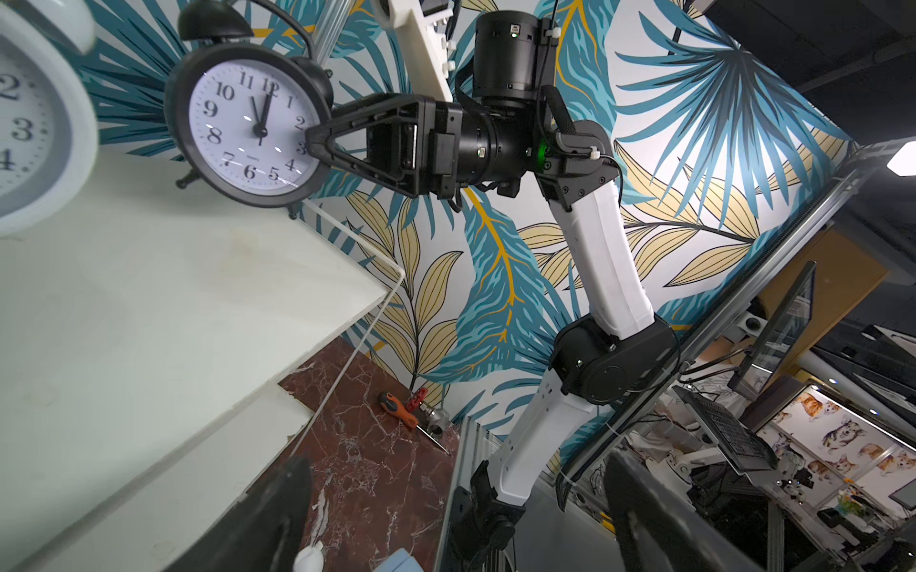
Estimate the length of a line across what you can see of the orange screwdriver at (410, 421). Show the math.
Real span ≈ 20.1 cm
Edge pixels: (379, 394), (450, 455)
Span in pixels = sqrt((450 - 379)^2 + (455 - 394)^2) = 94 px
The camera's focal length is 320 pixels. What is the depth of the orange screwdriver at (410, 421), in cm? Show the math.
Depth = focal length * real span / span in pixels = 320 * 20.1 / 94 = 68.4 cm
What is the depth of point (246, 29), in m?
0.192
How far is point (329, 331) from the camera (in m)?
0.218
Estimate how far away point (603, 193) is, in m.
0.318
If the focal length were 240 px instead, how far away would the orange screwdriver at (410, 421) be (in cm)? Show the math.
Depth = focal length * real span / span in pixels = 240 * 20.1 / 94 = 51.3 cm
